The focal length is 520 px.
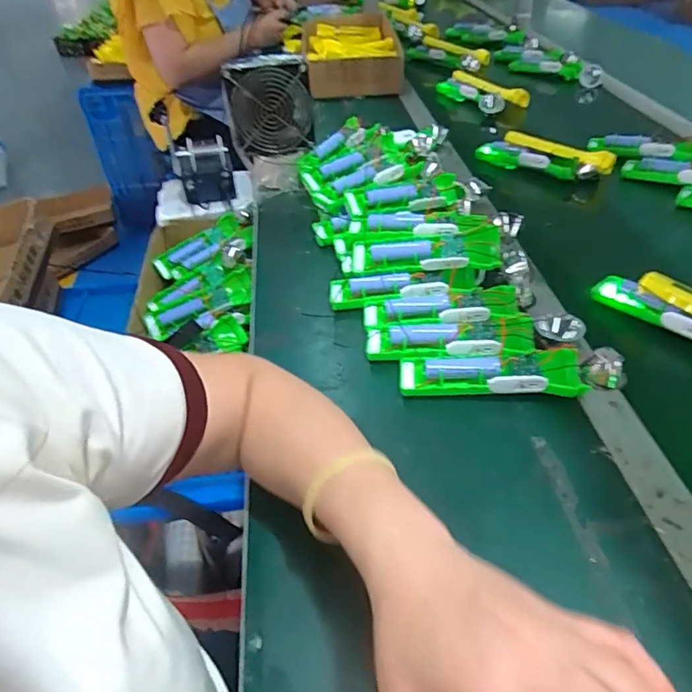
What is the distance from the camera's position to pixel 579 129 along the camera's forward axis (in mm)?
1266

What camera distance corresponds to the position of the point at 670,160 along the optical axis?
831 mm

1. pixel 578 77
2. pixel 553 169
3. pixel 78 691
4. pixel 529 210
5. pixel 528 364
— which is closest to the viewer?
pixel 78 691

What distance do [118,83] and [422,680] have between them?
2.337 metres

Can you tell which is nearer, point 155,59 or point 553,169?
point 553,169

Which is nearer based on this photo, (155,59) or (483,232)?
(483,232)

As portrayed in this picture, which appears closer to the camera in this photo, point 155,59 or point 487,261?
point 487,261

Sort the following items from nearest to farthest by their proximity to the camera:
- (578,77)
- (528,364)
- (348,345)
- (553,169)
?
1. (528,364)
2. (348,345)
3. (553,169)
4. (578,77)

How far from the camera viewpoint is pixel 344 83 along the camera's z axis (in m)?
1.164

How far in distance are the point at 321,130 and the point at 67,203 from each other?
61.73 inches

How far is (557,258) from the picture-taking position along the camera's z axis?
98.5cm

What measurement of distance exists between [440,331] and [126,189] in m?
2.260

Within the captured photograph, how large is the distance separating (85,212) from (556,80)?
1.834 m

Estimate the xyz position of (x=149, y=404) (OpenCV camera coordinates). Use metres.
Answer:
(-0.108, 0.032, 0.288)

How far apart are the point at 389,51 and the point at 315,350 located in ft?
3.053

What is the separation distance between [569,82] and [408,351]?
3.597 feet

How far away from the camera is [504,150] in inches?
34.94

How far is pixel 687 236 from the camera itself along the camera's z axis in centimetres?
76.9

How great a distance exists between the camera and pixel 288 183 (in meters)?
0.839

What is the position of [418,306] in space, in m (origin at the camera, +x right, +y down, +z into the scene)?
(0.077, -0.041, 0.556)

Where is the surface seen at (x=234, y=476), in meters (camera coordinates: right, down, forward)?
(-0.148, 0.174, 0.693)

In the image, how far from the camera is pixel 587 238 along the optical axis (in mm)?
908

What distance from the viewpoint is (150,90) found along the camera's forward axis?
1.658m
